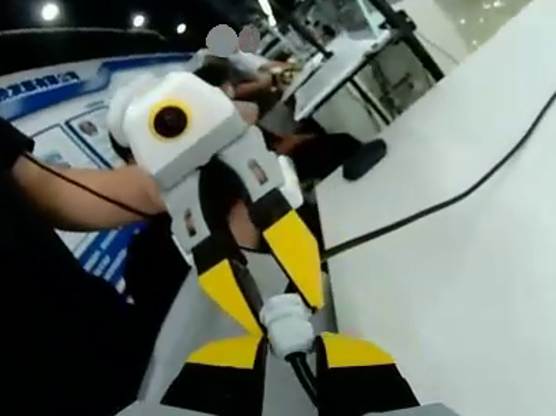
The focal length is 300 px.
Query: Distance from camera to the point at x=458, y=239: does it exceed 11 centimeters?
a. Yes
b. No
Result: a. Yes
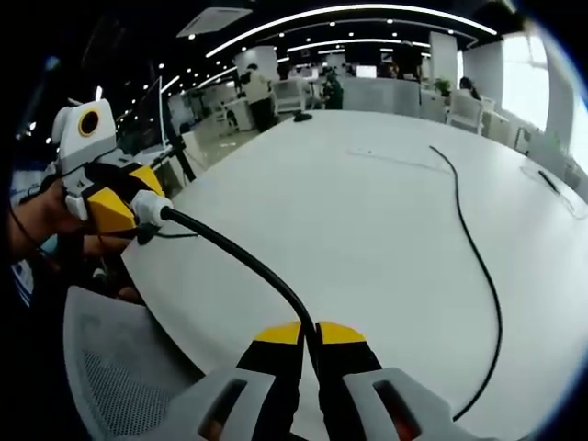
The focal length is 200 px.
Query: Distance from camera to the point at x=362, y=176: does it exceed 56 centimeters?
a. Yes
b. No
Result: b. No
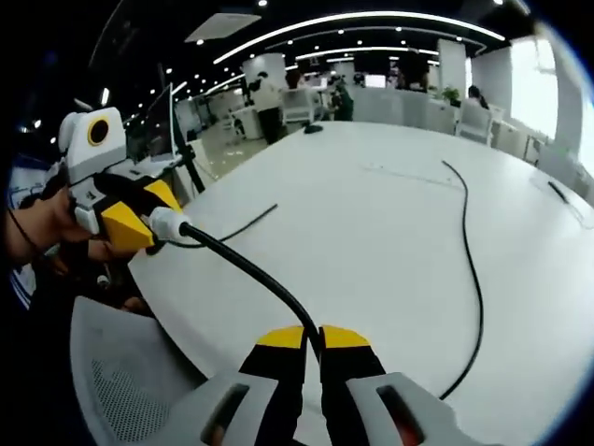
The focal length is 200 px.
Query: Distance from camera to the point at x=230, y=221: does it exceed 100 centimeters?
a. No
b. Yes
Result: a. No
